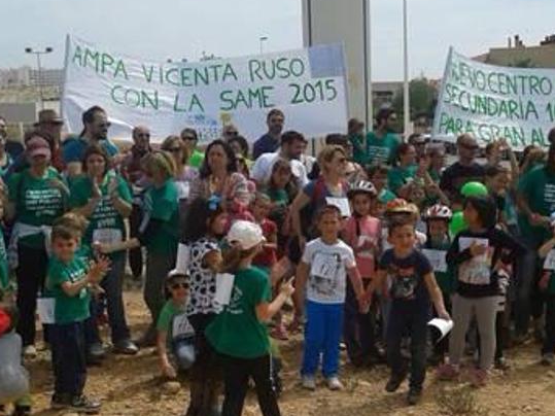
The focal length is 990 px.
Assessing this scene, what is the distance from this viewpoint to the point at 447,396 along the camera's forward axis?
7443 mm

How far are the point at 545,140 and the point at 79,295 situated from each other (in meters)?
7.46

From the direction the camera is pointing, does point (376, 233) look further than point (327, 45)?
No

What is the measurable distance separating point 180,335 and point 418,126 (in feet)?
38.5

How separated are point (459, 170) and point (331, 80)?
417 cm

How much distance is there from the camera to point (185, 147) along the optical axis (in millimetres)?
10264

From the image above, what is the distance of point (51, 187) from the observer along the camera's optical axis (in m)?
8.31

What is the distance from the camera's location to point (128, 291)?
38.4ft

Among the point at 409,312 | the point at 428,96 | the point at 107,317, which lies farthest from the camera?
the point at 428,96

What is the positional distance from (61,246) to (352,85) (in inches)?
333

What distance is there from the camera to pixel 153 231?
28.5 feet

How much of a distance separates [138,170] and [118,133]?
236 centimetres

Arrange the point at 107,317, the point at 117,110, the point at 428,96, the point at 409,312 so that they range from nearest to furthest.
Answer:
the point at 409,312 < the point at 107,317 < the point at 117,110 < the point at 428,96

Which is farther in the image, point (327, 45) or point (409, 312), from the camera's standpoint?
point (327, 45)

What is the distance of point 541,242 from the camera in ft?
29.5

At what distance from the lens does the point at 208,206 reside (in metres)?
7.12

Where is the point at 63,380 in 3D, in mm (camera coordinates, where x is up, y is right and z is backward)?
(-1270, -1572, -7401)

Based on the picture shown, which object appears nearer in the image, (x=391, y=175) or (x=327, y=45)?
(x=391, y=175)

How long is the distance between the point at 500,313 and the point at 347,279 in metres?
1.46

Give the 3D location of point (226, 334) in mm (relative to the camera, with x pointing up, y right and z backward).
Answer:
(-787, -320, -6209)

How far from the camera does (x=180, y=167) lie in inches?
387

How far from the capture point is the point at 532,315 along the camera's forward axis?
9562mm

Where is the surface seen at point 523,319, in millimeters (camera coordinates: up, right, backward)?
(-1058, 2328, -9245)
